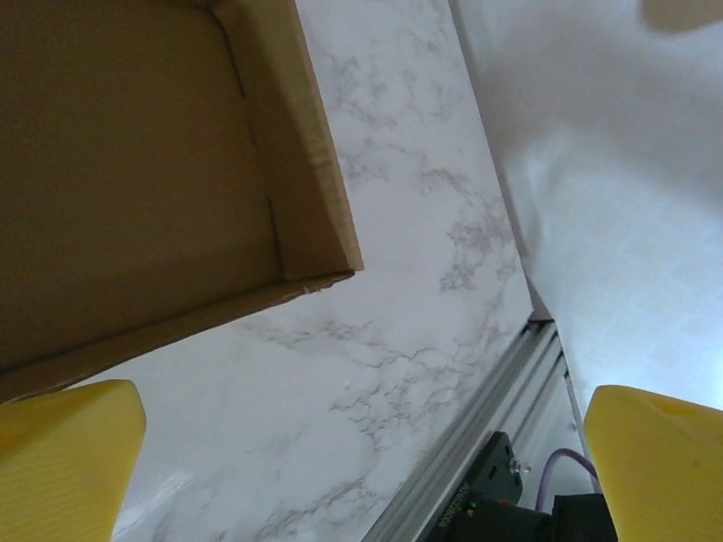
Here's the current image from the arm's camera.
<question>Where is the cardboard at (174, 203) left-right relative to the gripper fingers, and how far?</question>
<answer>Left 9.1 cm.</answer>
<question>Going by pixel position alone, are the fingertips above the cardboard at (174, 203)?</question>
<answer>No.</answer>
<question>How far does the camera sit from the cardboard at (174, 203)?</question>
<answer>20.9 cm.</answer>
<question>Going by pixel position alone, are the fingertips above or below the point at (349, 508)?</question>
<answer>Above.</answer>
